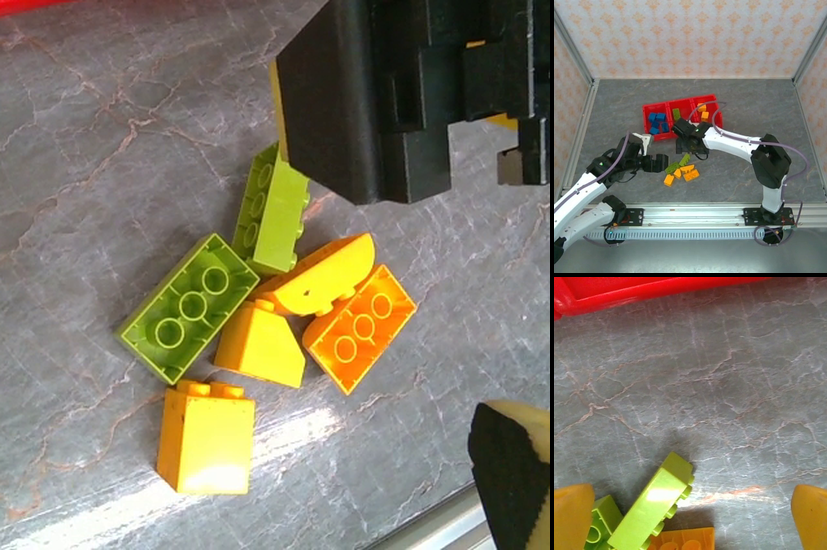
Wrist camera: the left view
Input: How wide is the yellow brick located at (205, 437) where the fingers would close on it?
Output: About 4.1 cm across.
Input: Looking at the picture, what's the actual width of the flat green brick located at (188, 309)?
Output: Just about 3.4 cm.
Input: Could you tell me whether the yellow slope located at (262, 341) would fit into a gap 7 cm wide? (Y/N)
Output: Y
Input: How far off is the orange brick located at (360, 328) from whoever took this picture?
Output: The orange brick located at (360, 328) sits about 26.6 cm away.
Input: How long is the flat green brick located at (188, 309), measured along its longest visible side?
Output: About 6.4 cm.
